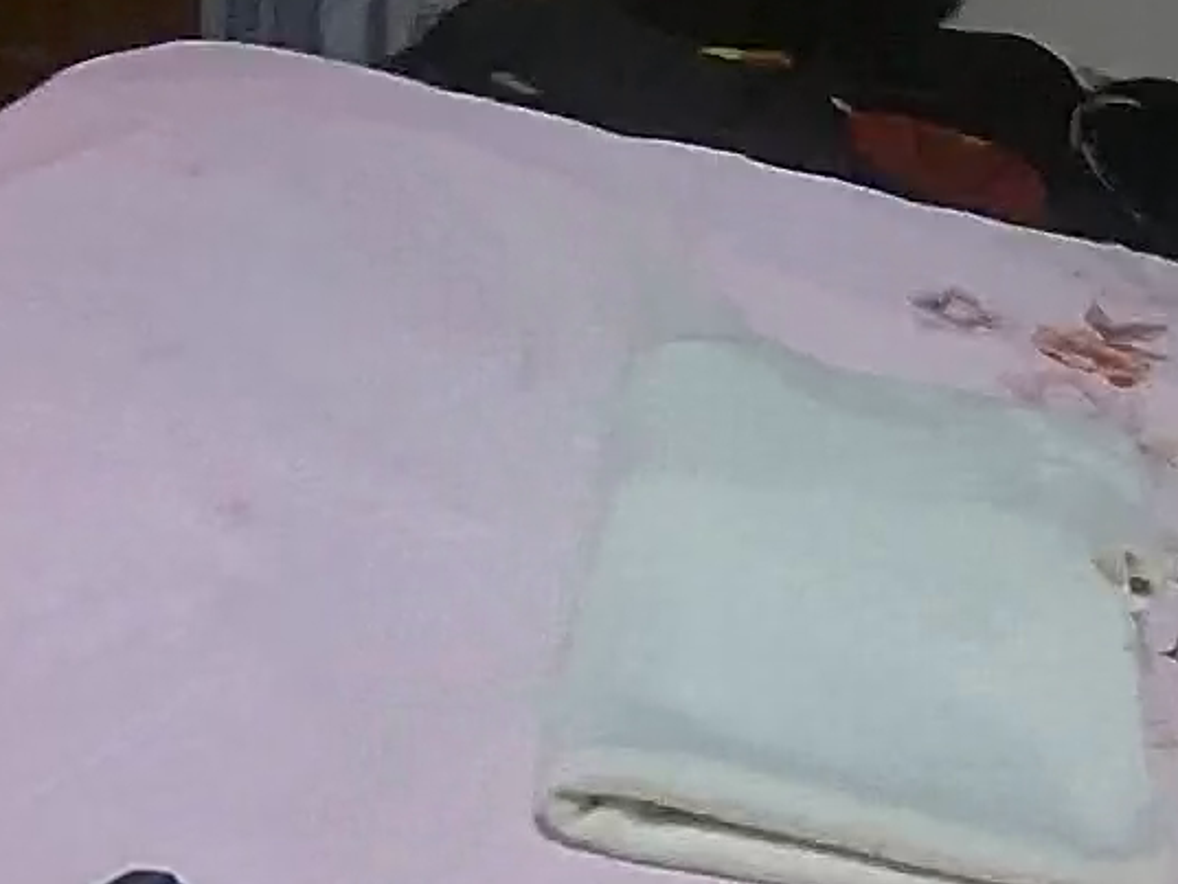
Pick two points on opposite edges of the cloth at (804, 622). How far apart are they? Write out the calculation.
Actual size ≈ 19.1 cm
Endpoints: (584, 580), (1138, 686)
Size in the image = √((1138 − 584)² + (686 − 580)²) = 564 px
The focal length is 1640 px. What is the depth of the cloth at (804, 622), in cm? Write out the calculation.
Distance from the camera = focal length × actual size / size in the image = 1640 × 19.1 / 564 = 55.5 cm
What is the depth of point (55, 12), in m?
2.279
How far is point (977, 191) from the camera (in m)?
1.535
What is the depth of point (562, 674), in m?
0.496
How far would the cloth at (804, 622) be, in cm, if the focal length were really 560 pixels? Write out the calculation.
Distance from the camera = focal length × actual size / size in the image = 560 × 19.1 / 564 = 19.0 cm
